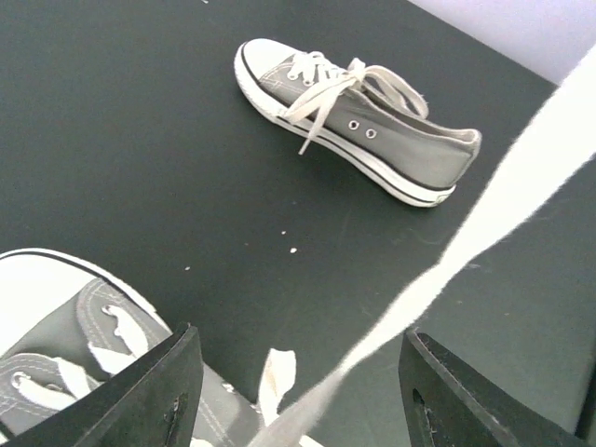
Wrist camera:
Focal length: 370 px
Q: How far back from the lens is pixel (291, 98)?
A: 34.1 cm.
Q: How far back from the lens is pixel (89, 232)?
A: 26.1 cm.
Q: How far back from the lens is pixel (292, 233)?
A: 29.4 cm.
